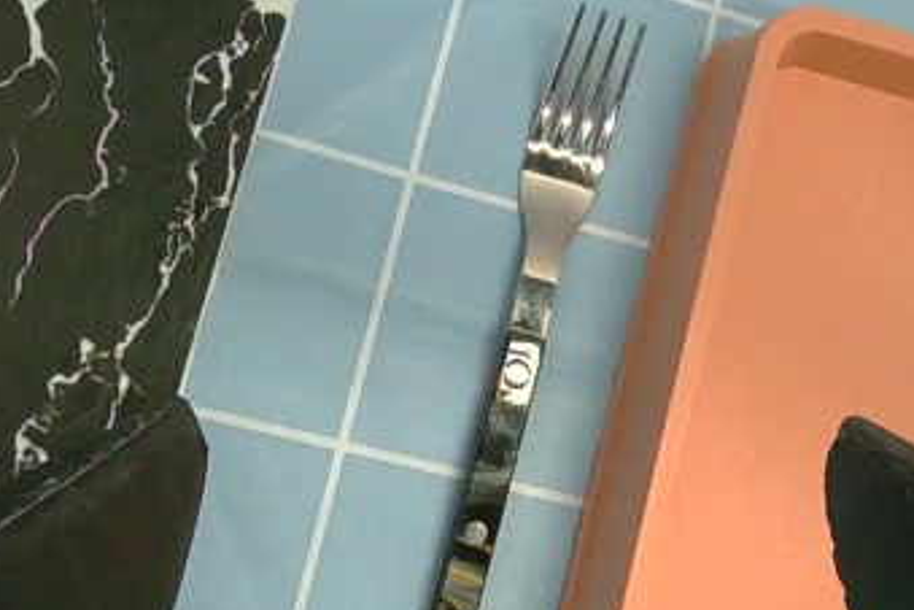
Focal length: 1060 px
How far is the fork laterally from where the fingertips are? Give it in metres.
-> right 0.017 m
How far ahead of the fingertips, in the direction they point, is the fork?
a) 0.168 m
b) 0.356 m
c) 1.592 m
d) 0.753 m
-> a
